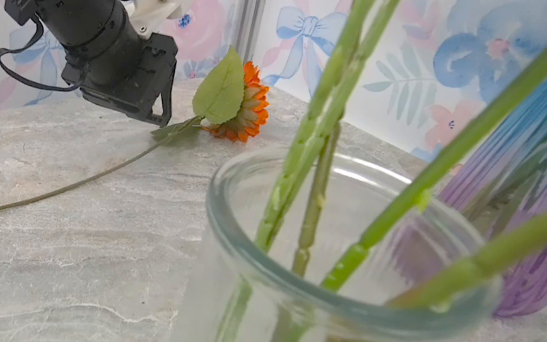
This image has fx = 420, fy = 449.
<question>Which is more close to camera, pixel 129,337 or pixel 170,183?</question>
<answer>Between pixel 129,337 and pixel 170,183, the one closer to the camera is pixel 129,337.</answer>
<question>Camera-to-pixel 171,199 range in mm?</question>
<answer>From where the picture was taken, pixel 171,199 is about 458 millimeters away.</answer>
<question>Is pixel 464,118 more than 300 millimeters from where the picture was taken?</question>
<answer>yes</answer>
<question>Pixel 170,183 to pixel 129,337, how far in mm?</question>
<answer>The estimated distance from pixel 129,337 to pixel 170,183 is 215 millimeters.</answer>
<question>How far back from the lens is pixel 179,107 in mm?</question>
<answer>The depth at pixel 179,107 is 670 millimeters.</answer>
